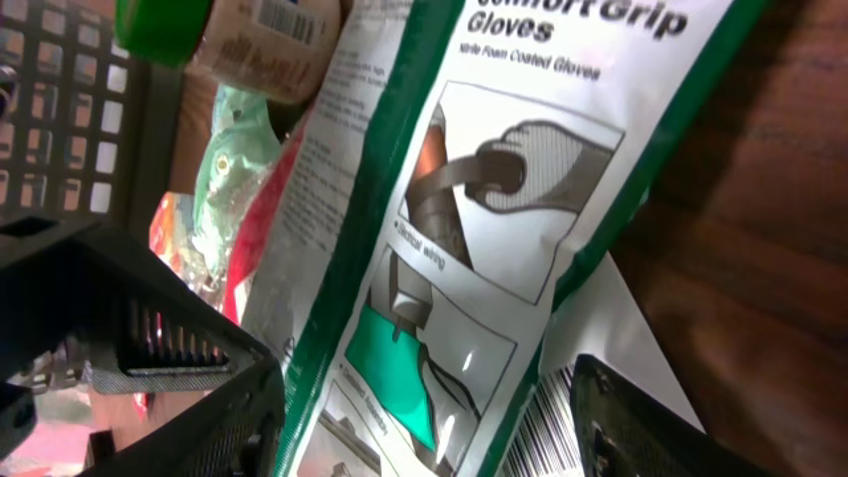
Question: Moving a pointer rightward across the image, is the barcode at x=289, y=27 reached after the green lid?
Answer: Yes

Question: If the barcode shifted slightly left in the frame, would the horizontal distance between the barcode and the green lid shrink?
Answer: Yes

